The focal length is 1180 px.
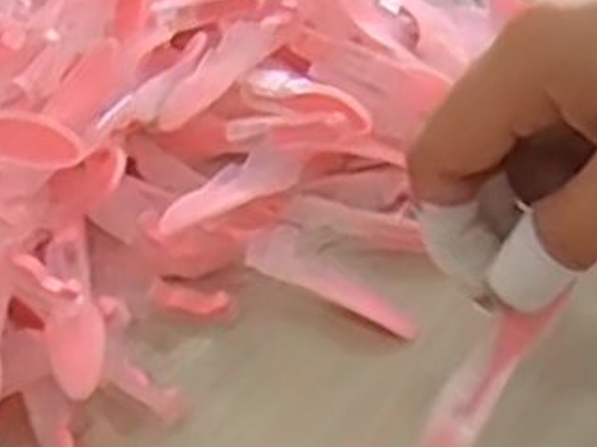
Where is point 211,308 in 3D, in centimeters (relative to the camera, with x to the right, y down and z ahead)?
(-2.5, 2.5, 35.4)

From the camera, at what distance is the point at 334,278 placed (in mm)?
348

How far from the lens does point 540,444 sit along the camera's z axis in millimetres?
310

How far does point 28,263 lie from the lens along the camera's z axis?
0.328m

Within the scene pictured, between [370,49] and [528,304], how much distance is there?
143 millimetres

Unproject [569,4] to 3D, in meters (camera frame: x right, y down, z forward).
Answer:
(0.059, -0.048, 0.252)

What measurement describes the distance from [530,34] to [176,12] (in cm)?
21.1

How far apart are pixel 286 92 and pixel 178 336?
0.091 meters

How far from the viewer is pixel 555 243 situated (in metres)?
0.270

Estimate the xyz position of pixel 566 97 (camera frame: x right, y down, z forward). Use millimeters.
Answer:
(59, -28, 254)

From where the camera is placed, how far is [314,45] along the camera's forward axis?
0.421 m

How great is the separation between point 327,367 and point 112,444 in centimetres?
6.2

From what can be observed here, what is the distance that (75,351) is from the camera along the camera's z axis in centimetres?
32.5

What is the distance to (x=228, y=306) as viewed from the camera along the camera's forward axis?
357mm

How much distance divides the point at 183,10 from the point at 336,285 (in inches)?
5.70

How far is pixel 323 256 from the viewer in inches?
14.09

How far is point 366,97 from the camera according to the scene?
39.3 cm
